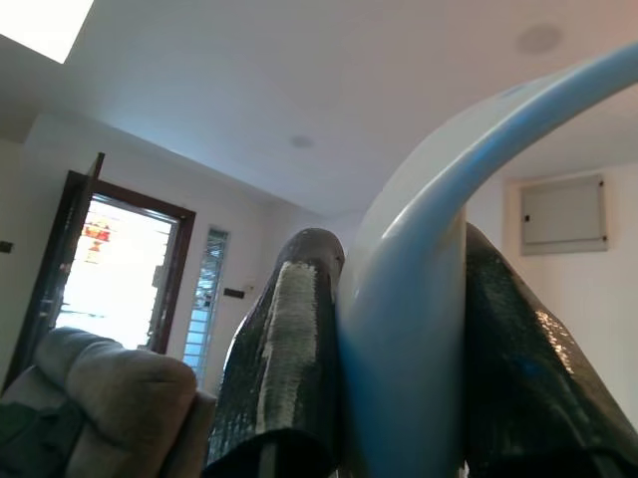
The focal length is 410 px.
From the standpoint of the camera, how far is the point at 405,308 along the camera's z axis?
0.058 meters

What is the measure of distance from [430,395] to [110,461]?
3.198ft

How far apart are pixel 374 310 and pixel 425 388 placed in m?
0.014

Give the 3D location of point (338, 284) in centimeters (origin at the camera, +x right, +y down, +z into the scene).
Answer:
(0.3, 0.8, 6.7)

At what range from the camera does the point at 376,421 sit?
0.199ft

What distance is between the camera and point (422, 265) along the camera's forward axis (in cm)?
5.7

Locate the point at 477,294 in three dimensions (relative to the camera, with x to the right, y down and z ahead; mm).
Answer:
(25, 9, 63)

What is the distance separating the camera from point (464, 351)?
6.1 centimetres

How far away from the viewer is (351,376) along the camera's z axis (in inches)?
2.40

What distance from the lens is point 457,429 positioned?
61 mm

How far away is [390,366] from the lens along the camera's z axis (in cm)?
5.9

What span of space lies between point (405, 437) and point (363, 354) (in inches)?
0.57

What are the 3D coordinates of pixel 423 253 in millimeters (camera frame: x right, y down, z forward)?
(15, 3, 57)

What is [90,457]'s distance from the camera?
83.1 centimetres

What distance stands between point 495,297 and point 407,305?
0.050 feet

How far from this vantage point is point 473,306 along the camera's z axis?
2.46 inches
